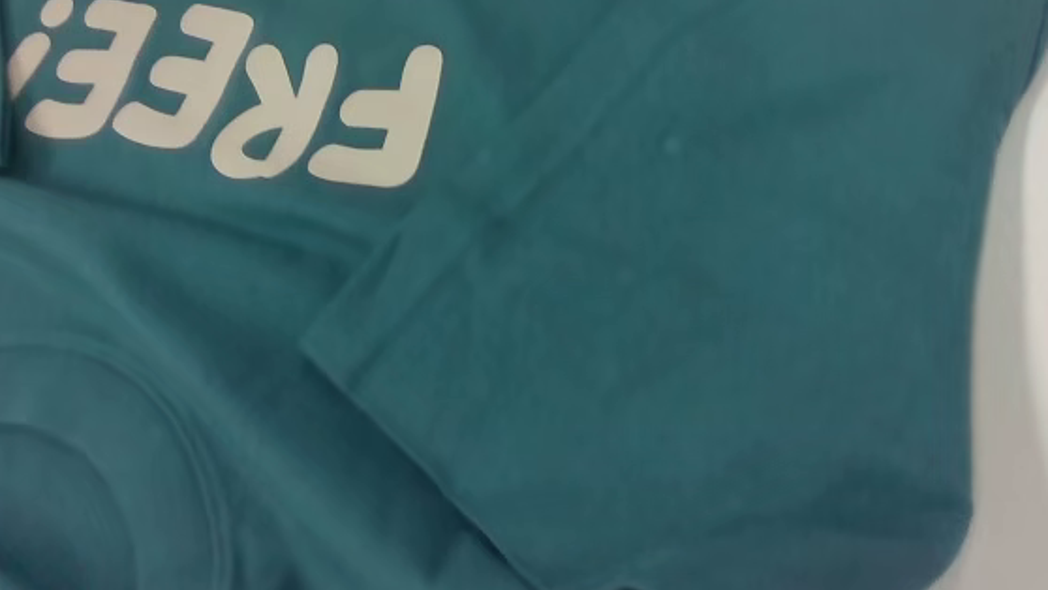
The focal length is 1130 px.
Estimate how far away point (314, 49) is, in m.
0.359
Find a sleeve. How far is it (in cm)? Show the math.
Position in the image: (662, 341)
Opposite edges: (579, 51), (967, 449)
Span in the image = √((967 - 579)² + (449 - 51)²) = 556 px
Physical span ≈ 14.1 cm
Depth = focal length × physical span / span in the image = 1130 × 14.1 / 556 = 28.7 cm
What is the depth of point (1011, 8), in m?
0.277
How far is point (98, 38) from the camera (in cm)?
40.1
